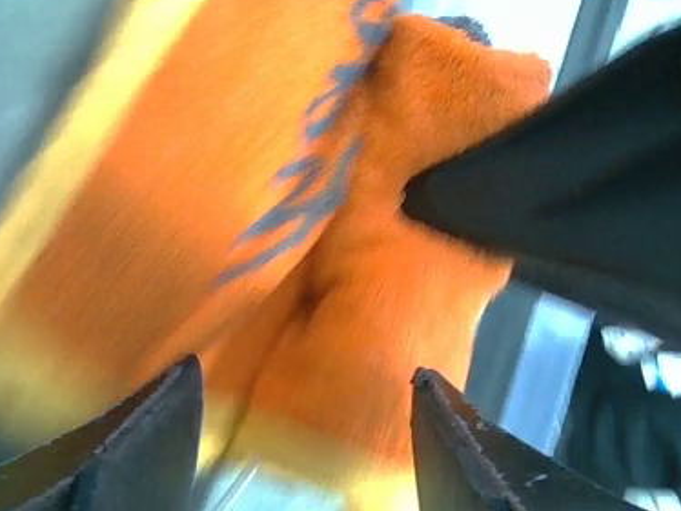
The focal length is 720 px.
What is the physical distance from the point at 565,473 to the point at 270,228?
0.09 m

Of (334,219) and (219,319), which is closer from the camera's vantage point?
(219,319)

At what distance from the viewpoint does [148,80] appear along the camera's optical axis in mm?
118

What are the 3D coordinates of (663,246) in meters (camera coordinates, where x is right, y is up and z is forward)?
(0.066, 0.002, 0.146)

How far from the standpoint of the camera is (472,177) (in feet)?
0.57

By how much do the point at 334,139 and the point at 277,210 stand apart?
0.085 feet

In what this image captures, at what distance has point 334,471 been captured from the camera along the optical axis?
16.0 cm

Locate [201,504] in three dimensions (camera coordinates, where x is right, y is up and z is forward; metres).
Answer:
(-0.035, -0.063, 0.175)

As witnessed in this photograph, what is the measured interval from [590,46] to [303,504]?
35.7 centimetres

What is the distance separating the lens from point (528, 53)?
0.614ft

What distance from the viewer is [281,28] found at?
14.3 centimetres

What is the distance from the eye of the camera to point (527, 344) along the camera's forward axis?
0.52m

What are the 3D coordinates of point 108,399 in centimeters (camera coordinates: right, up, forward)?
(-4.2, -2.6, 12.7)

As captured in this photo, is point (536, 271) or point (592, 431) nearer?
point (536, 271)

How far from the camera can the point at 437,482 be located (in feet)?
0.34

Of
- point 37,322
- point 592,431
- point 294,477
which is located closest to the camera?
point 37,322

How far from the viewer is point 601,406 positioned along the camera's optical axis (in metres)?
1.11

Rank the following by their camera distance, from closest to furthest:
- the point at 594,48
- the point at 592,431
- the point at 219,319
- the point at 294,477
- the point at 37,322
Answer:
1. the point at 37,322
2. the point at 219,319
3. the point at 294,477
4. the point at 594,48
5. the point at 592,431

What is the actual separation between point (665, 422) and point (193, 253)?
1.10 metres

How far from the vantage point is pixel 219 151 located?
0.14 m

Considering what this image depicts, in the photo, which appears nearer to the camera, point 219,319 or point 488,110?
point 219,319

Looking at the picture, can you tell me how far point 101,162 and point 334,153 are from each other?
0.226 feet
